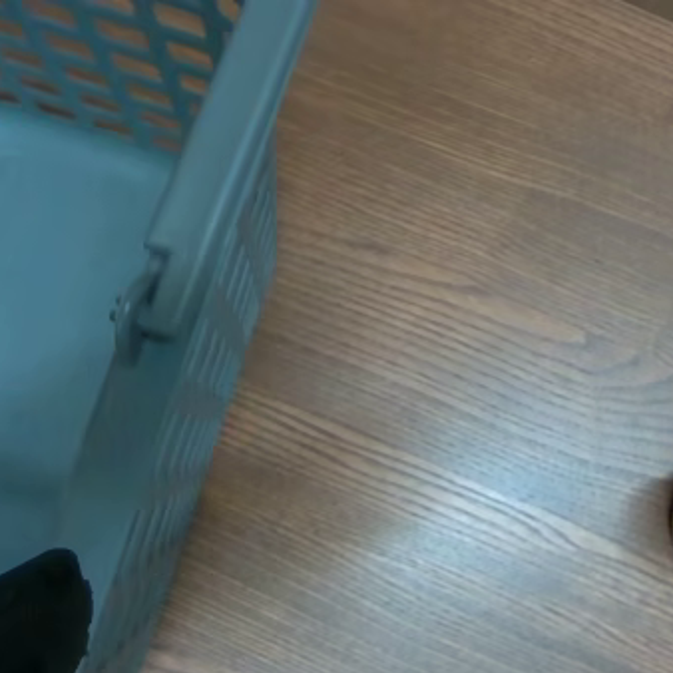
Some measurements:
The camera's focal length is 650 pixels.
Prompt: How far off is the basket at pixel (20, 156) from the hand's fingertips?
Response: Around 445 mm to the basket at pixel (20, 156).

